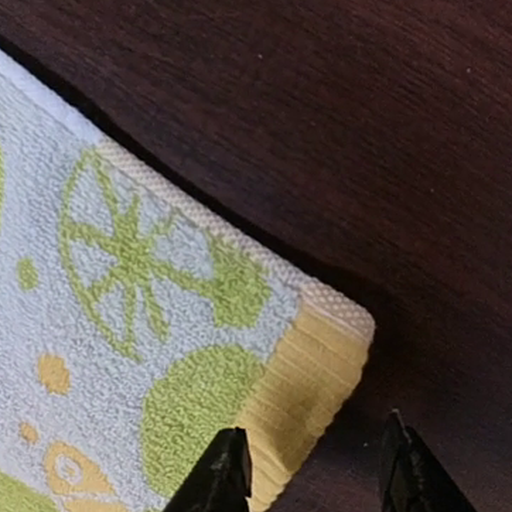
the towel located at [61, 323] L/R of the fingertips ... Left.
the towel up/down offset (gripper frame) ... 0.013 m up.
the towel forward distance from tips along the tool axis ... 0.024 m.
